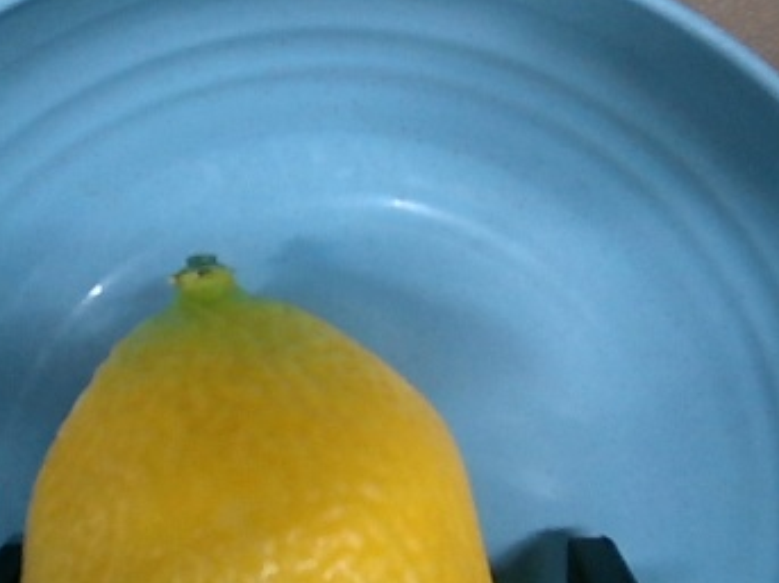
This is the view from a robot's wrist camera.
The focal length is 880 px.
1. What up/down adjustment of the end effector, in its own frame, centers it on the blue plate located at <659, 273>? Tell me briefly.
Approximately 5.6 centimeters up.
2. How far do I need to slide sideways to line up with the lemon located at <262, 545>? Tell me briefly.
Looks like 0.1 centimeters to the left.
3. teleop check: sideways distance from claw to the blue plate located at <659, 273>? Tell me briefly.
From here, 5.6 centimeters to the right.
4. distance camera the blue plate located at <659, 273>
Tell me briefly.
13.7 centimeters from the camera.
